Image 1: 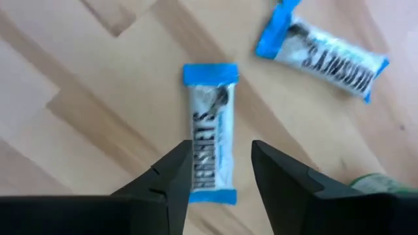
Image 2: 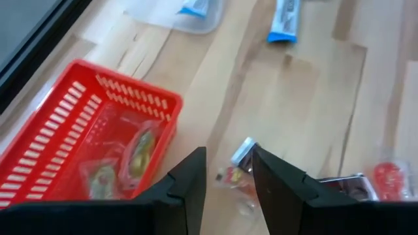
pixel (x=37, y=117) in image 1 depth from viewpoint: 124 millimeters
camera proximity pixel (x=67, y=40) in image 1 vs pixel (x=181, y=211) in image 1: pixel (x=181, y=211) in image 1
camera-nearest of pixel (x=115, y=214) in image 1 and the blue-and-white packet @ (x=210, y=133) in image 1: pixel (x=115, y=214) in image 1
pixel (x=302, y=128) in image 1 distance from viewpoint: 155 millimeters
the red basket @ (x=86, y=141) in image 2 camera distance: 215 millimeters
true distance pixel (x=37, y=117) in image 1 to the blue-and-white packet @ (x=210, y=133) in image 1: 103 millimeters
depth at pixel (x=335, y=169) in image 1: 166 millimeters
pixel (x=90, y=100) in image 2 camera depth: 212 millimeters
